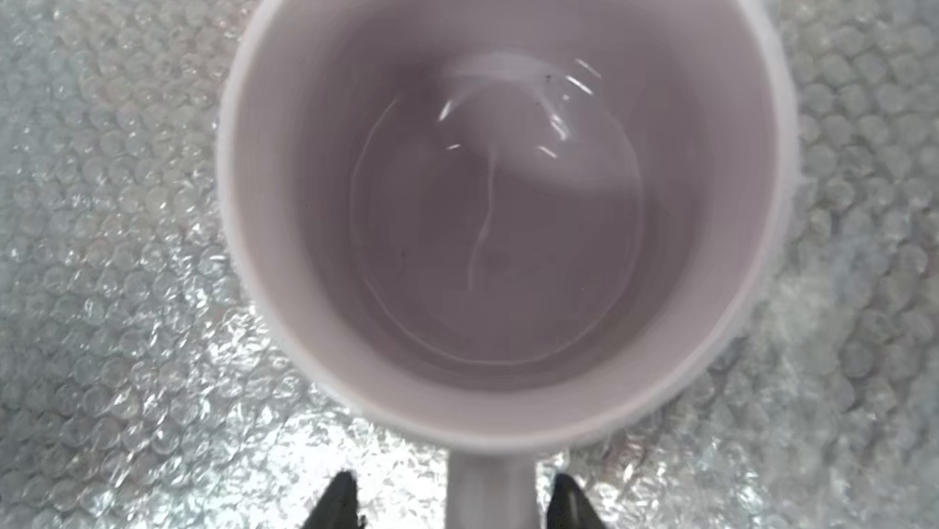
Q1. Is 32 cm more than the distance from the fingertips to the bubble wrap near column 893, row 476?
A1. Yes

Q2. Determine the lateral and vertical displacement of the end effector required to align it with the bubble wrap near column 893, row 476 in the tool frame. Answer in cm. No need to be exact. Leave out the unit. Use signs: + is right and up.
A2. (13, -4)

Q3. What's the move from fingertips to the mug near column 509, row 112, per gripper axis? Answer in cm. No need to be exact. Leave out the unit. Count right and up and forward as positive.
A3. (2, 5, 8)

